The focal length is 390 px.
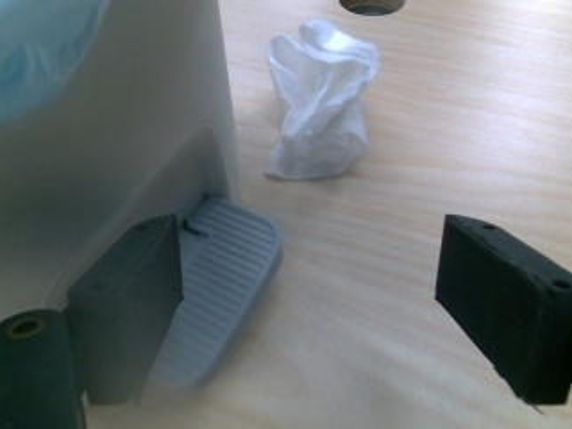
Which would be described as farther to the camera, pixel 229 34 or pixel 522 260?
pixel 229 34

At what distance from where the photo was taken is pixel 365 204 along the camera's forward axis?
0.187 meters

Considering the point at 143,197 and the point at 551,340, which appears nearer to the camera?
the point at 551,340

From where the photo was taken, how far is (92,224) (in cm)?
9.5

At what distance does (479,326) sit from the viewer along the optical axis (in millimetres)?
87

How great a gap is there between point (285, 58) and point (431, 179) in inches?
3.89

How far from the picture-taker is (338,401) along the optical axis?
14.0 centimetres

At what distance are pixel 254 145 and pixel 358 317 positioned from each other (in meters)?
0.107

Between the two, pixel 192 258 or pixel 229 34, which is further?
pixel 229 34

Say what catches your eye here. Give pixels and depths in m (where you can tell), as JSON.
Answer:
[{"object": "crumpled white tissue", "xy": [322, 99]}, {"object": "grey ribbed foot pedal", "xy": [224, 269], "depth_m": 0.138}]

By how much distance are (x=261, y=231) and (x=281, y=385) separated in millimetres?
57

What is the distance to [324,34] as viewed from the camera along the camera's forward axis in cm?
19.2

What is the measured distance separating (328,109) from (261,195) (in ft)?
0.173

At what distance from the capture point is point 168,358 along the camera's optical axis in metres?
0.121

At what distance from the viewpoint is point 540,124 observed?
21.3 cm

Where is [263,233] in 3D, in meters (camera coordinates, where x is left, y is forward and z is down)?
(0.008, 0.145, 0.007)

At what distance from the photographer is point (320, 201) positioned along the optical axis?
18.9 centimetres

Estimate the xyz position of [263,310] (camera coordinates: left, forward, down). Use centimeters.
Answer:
(0.9, 16.0, 3.9)
